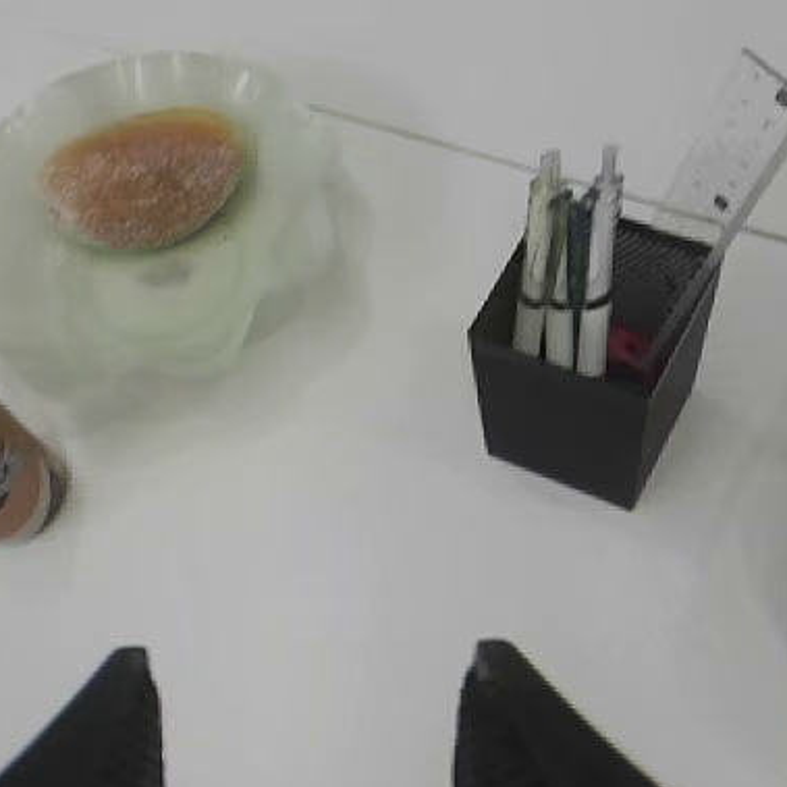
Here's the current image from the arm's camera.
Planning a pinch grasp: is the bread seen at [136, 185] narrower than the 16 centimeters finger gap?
yes
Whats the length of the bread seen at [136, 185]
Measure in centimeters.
11 centimeters.
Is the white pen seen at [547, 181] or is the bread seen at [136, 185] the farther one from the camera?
I'd go with the bread.
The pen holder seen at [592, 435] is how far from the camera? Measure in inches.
The depth is 16 inches.
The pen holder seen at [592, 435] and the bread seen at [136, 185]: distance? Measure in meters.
~0.28 meters
